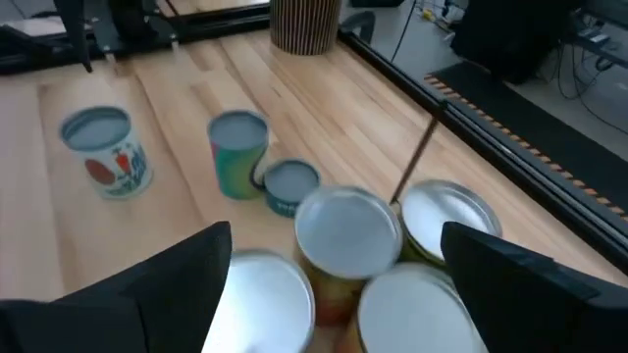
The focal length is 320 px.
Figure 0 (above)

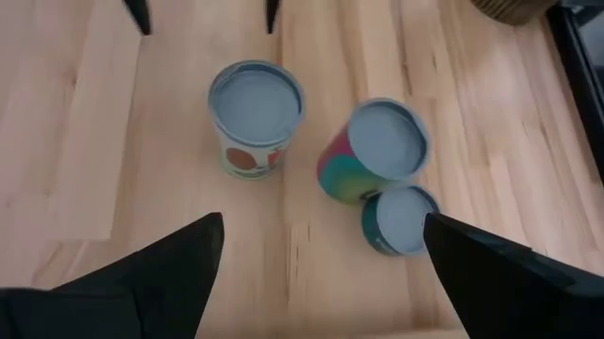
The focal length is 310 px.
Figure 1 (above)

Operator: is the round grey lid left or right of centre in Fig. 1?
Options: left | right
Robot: right
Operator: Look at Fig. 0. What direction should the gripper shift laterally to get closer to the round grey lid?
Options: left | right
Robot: right
